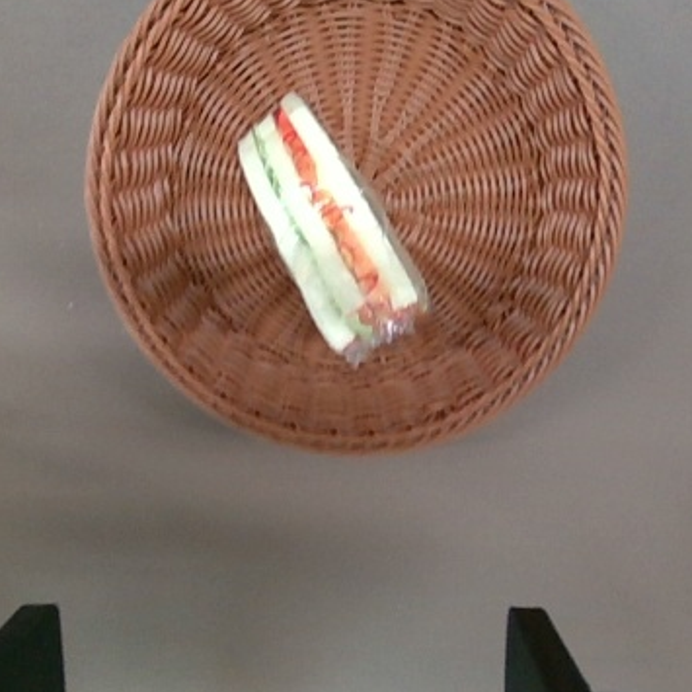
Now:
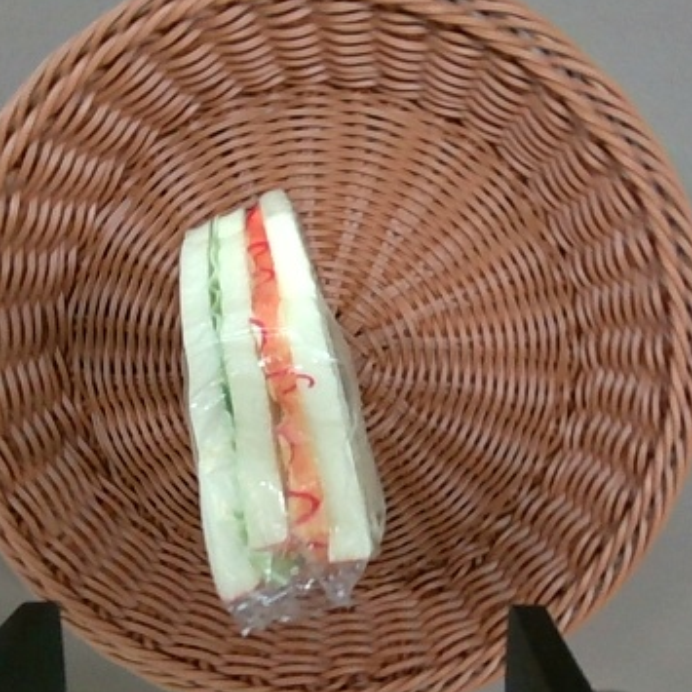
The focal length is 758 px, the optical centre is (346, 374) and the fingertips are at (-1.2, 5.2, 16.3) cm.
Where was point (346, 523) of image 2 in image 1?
[397, 284]
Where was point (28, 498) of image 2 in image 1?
[191, 353]
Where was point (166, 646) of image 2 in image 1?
[310, 426]
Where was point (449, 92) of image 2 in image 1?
out of view
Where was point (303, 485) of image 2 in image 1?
[364, 270]
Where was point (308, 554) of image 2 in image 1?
[380, 309]
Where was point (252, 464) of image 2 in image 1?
[330, 268]
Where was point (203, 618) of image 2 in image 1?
[329, 404]
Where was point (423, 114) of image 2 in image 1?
[374, 4]
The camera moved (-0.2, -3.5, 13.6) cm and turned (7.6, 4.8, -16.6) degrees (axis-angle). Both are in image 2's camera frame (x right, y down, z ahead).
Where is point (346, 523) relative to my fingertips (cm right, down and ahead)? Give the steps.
Same point in image 1: (397, 284)
Lens distortion: small
Without the rotation = (397, 284) rotated by (-7.6, -4.8, 16.6) degrees = (343, 393)
Disparity in y = 393 − 523 = -130 px
Pixels from centre = 393 − 374 = 19 px
Depth = (focal length × move down − pixels from centre × move ahead) / disparity = (758 × (-3.5) − 19 × 13.6) / (-130) = (-2653 − 258.4) / (-130) = -2911.4 / (-130) = 22.4 cm
Right of the camera = (x − centre x) × depth / focal length = (346 − 346) × 22.4 / 758 = 0.0 cm
Down from the camera = (y − centre y) × depth / focal length = (523 − 374) × 22.4 / 758 = 4.4 cm
From the fingertips = (right, down, depth) − fingertips = (0.0, 4.4, 22.4) − (-1.2, 5.2, 16.3) = (1.2, -0.8, 6.1) cm
Between the fingers? no
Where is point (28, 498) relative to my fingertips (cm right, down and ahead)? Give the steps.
Same point in image 1: (191, 353)
Lens distortion: small
Without the rotation = (191, 353) rotated by (-7.6, -4.8, 16.6) degrees = (122, 399)
Disparity in y = 399 − 498 = -99 px
Pixels from centre = 399 − 374 = 25 px
Depth = (focal length × move down − pixels from centre × move ahead) / disparity = (758 × (-3.5) − 25 × 13.6) / (-99) = (-2653 − 340) / (-99) = -2993 / (-99) = 30.2 cm
Right of the camera = (x − centre x) × depth / focal length = (28 − 346) × 30.2 / 758 = -12.7 cm
Down from the camera = (y − centre y) × depth / focal length = (498 − 374) × 30.2 / 758 = 4.9 cm
From the fingertips = (right, down, depth) − fingertips = (-12.7, 4.9, 30.2) − (-1.2, 5.2, 16.3) = (-11.5, -0.3, 13.9) cm
Between the fingers? no
